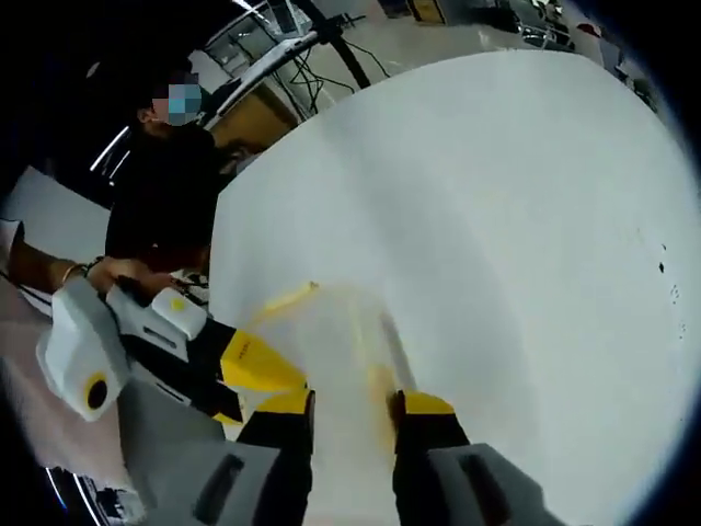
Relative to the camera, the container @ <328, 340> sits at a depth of 21.0cm.
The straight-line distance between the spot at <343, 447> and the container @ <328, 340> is 10.5cm.
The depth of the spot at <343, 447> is 17.0cm.
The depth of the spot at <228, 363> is 10.3cm.
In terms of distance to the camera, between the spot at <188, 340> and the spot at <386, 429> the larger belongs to the spot at <386, 429>.
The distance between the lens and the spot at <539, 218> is 15.3cm.
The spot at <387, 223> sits 22.1cm from the camera.
